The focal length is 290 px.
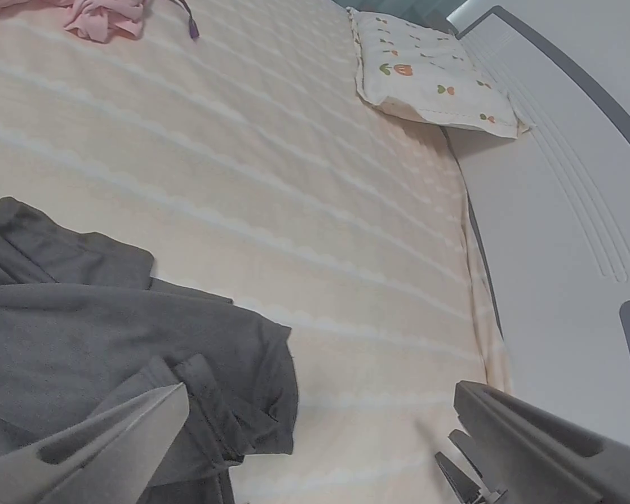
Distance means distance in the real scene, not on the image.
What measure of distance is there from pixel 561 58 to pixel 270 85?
31.50 inches

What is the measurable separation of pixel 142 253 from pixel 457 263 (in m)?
0.560

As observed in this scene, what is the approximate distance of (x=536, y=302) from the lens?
0.469 metres

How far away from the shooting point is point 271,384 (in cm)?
23.3

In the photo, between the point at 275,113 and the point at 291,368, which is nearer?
the point at 291,368

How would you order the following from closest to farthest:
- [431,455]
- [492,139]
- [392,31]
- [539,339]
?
1. [431,455]
2. [539,339]
3. [492,139]
4. [392,31]

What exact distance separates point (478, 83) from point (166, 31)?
0.712 metres

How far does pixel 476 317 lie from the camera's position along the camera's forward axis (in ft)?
1.718

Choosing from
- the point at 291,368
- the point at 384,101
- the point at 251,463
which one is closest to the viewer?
the point at 251,463

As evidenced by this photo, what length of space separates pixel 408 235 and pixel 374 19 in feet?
2.781

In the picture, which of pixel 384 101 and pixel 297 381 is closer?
pixel 297 381

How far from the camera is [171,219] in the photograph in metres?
0.249

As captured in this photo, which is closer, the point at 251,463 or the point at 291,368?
the point at 251,463

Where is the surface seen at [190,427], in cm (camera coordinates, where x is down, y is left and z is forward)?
(12.4, 8.8, 18.0)

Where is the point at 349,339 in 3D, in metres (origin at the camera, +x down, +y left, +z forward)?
(0.097, -0.037, 0.316)

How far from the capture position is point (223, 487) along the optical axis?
0.573 feet

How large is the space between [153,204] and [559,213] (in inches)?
26.98

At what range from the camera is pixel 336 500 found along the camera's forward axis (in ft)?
0.744

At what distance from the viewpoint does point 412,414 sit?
324mm

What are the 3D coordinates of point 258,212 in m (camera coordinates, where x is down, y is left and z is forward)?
(-0.044, 0.061, 0.314)

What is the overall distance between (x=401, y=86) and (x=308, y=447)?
691 millimetres

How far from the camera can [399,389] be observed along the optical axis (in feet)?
1.084

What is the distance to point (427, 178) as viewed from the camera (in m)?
0.636
